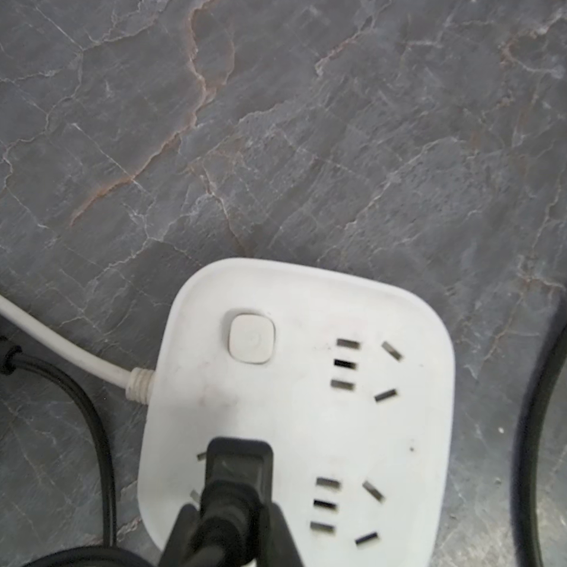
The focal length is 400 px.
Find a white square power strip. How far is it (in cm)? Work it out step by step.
Position in the image: (308, 358)
Endpoints: (149, 405), (447, 459)
Size in pixels = √((447 − 149)² + (459 − 405)²) = 303 px
Real size ≈ 9.6 cm
Distance from the camera = focal length × real size / size in pixels = 400 × 9.6 / 303 = 12.7 cm
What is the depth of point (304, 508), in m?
0.12
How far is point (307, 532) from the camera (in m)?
0.12
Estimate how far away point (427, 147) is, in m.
0.17
